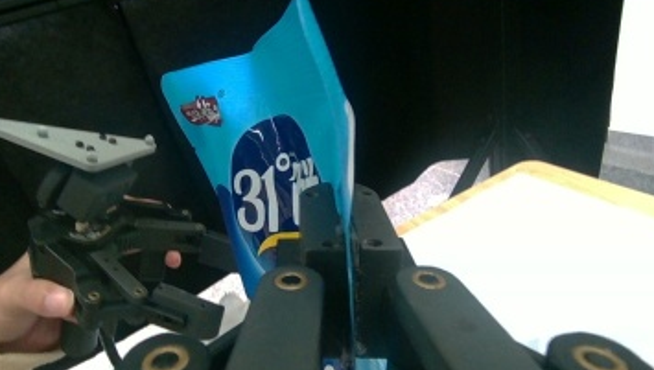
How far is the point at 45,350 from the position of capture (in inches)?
9.73

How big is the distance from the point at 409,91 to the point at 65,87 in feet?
3.325

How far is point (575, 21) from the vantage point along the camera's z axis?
1125 millimetres

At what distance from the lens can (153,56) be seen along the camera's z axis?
38.33 inches

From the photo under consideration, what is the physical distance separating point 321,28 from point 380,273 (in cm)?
116.1

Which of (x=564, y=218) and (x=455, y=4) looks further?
(x=455, y=4)

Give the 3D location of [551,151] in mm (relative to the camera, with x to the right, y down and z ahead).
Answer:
(728, -107, 1345)

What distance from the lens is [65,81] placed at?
89.1 cm

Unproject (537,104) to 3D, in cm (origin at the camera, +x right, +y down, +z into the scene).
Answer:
(66.5, -25.7, 131.6)

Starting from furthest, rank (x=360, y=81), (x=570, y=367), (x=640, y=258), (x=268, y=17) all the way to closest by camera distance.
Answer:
(x=360, y=81)
(x=268, y=17)
(x=640, y=258)
(x=570, y=367)

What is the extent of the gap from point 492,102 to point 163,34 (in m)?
1.044

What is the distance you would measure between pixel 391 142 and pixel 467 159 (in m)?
0.326

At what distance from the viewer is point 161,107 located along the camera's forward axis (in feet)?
3.343

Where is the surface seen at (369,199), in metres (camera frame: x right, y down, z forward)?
(0.011, 0.004, 0.105)

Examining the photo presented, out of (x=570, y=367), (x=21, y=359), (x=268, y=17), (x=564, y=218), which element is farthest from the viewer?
(x=268, y=17)

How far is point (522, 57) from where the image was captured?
128.8cm

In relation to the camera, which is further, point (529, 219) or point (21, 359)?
point (529, 219)

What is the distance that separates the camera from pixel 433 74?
1.408 metres

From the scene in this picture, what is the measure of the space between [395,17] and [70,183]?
1.224m

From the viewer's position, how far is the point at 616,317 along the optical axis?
319mm

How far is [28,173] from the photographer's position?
2.962 ft

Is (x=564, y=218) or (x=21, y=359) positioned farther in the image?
(x=564, y=218)

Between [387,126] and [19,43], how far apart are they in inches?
40.80
